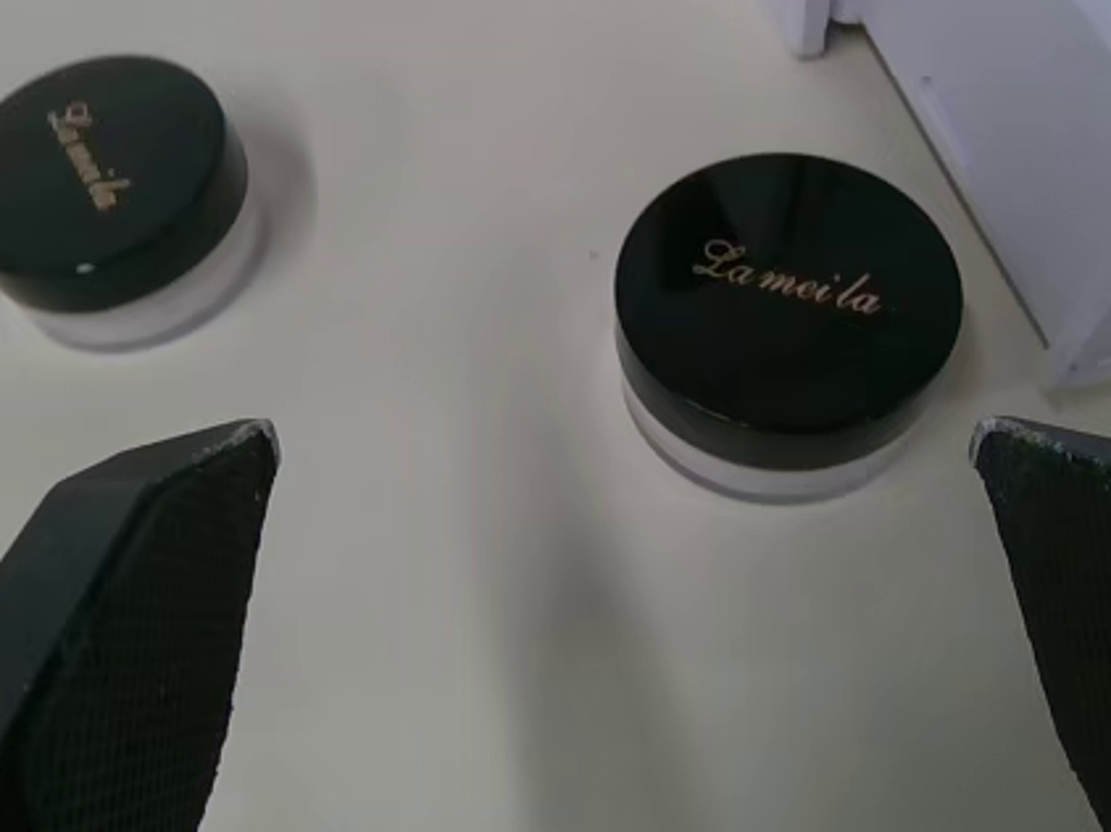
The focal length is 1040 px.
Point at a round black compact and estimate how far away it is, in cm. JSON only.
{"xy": [788, 290], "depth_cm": 15.6}
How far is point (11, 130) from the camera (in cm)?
19.2
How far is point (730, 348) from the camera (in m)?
0.15
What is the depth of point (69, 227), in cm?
17.9
